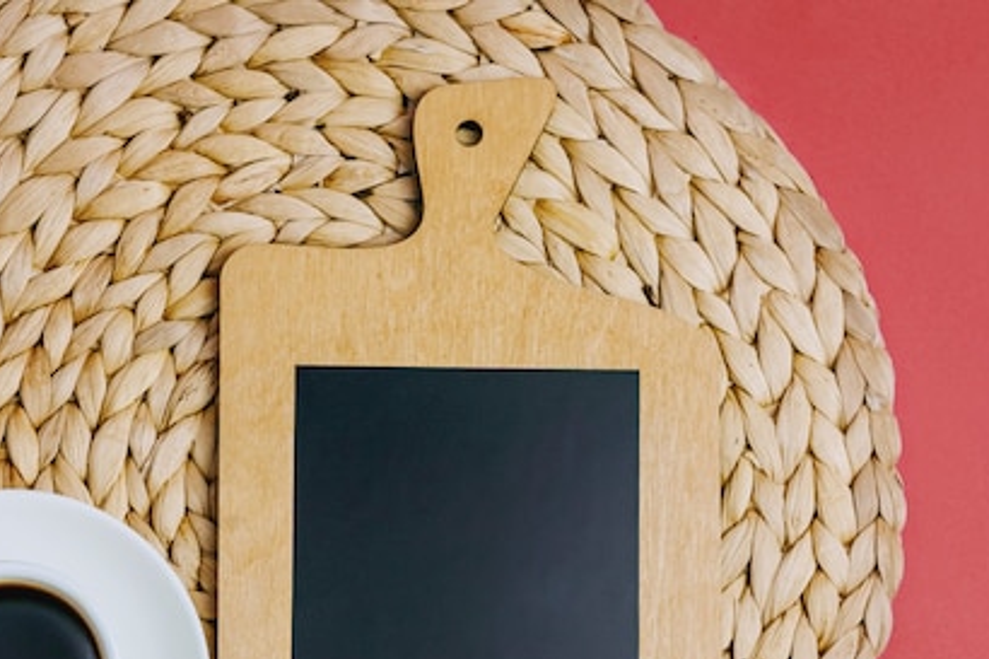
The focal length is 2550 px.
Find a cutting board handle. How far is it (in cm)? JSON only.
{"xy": [473, 155], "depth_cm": 83.8}
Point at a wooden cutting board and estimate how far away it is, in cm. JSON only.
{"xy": [457, 515], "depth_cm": 83.9}
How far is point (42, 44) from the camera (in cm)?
85.1
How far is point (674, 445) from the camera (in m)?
0.839
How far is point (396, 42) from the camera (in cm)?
84.7
